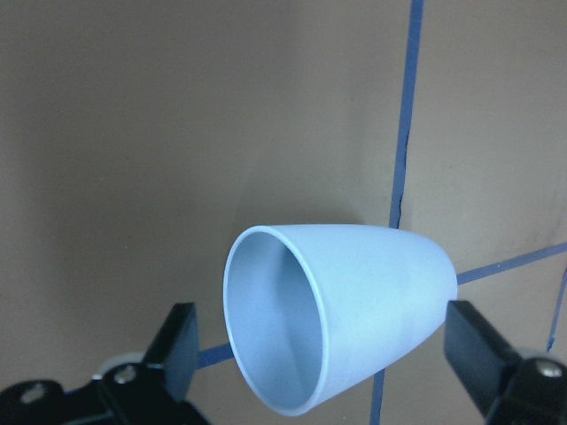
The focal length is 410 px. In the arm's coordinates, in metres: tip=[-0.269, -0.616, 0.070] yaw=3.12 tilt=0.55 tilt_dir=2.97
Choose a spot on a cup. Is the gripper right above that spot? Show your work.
Cup: pixel (330, 301)
Spot straight below the gripper: (320, 311)
Error right in the picture ~ -0.001 m
Error up in the picture ~ 0.008 m
Picture right, in the arm's axes = (cos(yaw), sin(yaw)) = (cos(3.12), sin(3.12)) = (-1.000, 0.022)
Picture up, in the arm's axes = (-sin(yaw), cos(yaw)) = (-0.022, -1.000)
Move = error right * picture right + error up * picture up = -0.001 * (-1.000, 0.022) + 0.008 * (-0.022, -1.000) = (0.001, -0.008) m
Target = tip + move = (-0.269, -0.616) + (0.001, -0.008) = (-0.268, -0.624) m
Length of the move = sqrt(0.001**2 + (-0.008)**2) = 0.008 m
Lined up (within 0.02 m)? 0.008 < 0.02, so yes
